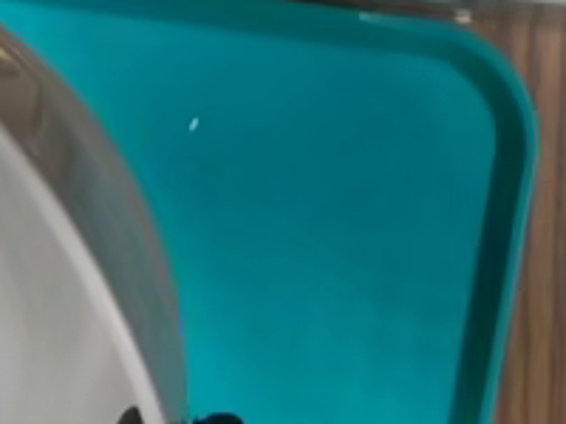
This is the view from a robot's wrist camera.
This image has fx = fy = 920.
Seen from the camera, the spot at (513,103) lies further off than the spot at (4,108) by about 11.1 in.
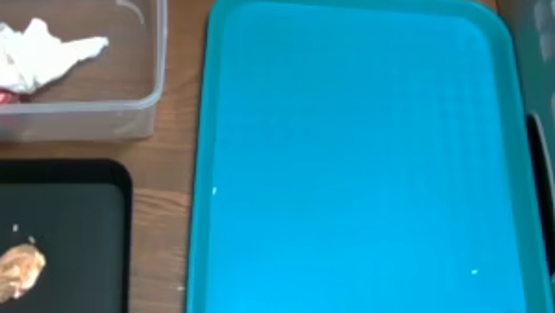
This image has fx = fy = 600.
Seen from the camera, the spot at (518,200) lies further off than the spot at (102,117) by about 3.9 in.
